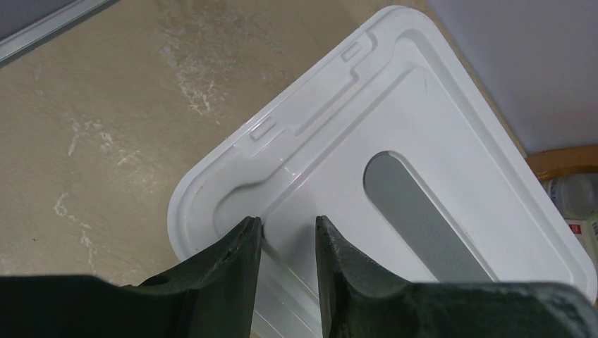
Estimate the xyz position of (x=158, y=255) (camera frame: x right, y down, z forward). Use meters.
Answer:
(-0.128, 0.074, 0.267)

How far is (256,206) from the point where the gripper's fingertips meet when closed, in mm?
18

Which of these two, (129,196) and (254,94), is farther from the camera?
(254,94)

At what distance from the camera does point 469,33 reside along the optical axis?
1.380 feet

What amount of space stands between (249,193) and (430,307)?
12.8 centimetres

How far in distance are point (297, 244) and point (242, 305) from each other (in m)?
0.061

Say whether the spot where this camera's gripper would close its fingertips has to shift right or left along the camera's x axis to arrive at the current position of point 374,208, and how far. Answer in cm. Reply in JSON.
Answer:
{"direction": "right", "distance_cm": 4.8}

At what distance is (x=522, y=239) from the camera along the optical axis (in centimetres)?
21.7

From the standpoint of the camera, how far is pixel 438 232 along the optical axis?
190 millimetres

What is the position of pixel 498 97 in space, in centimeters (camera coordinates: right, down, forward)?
(29.6, -11.3, 45.5)

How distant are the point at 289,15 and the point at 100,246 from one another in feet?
0.960

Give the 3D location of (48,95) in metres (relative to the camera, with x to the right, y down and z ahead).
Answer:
(-0.208, -0.063, 0.245)

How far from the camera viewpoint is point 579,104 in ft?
1.276

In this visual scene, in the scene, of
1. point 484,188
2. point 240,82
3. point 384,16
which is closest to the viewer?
point 384,16

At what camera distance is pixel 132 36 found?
27.2 centimetres

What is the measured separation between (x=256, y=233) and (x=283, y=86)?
22.5 centimetres

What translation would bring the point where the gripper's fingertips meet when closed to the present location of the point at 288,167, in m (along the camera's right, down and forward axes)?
(0.000, -0.026, 0.010)

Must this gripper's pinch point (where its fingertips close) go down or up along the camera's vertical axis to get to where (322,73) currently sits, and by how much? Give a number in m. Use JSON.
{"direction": "up", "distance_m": 0.079}

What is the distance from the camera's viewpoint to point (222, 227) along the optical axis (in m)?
0.148

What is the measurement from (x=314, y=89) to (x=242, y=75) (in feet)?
0.540

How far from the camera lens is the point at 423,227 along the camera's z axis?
186mm

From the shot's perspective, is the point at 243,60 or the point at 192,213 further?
the point at 243,60

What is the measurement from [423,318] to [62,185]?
0.298 m

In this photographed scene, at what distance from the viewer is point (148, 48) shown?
0.906 feet

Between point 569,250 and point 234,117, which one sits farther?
point 234,117

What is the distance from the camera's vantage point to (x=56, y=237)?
0.240 meters

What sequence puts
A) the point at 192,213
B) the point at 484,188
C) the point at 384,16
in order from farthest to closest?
the point at 484,188
the point at 384,16
the point at 192,213
